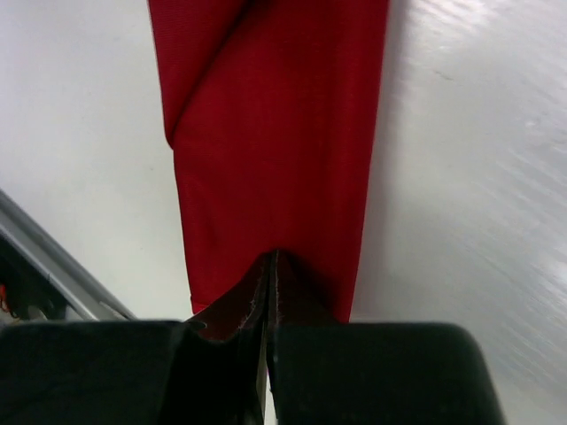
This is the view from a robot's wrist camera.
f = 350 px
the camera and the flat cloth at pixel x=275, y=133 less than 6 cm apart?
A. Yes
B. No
B
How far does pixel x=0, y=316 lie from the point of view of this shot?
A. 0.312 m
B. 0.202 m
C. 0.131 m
A
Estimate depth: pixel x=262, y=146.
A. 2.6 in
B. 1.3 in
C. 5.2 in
C
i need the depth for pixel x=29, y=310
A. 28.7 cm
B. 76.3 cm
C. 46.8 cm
A
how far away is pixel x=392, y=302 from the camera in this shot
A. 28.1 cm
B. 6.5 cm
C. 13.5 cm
C
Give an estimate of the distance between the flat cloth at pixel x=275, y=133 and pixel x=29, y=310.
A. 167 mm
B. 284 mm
B
